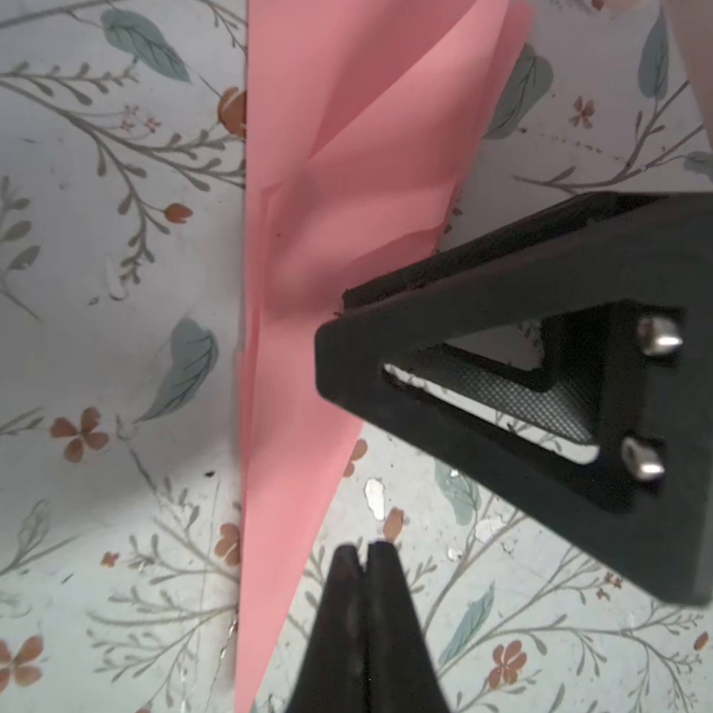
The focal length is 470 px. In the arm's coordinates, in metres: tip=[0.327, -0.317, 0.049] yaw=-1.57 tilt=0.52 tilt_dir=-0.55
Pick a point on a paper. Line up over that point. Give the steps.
Paper: pixel (378, 66)
Spot straight below the gripper: (318, 483)
Offset right in the image ≈ 0.017 m
Offset up in the image ≈ 0.114 m
Image right, in the arm's axes = (cos(yaw), sin(yaw)) = (cos(-1.57), sin(-1.57)) = (0.001, -1.000)
Image up, in the arm's axes = (-sin(yaw), cos(yaw)) = (1.000, 0.001)
Move = offset right · image right + offset up · image up = 0.017 · (0.001, -1.000) + 0.114 · (1.000, 0.001) = (0.114, -0.017) m
Goal = tip + move = (0.327, -0.317) + (0.114, -0.017) = (0.441, -0.334) m
Length of the move = √(0.114² + (-0.017)²) = 0.115 m
Lined up before the move (within 0.02 m)? 0.115 ≥ 0.02, so no
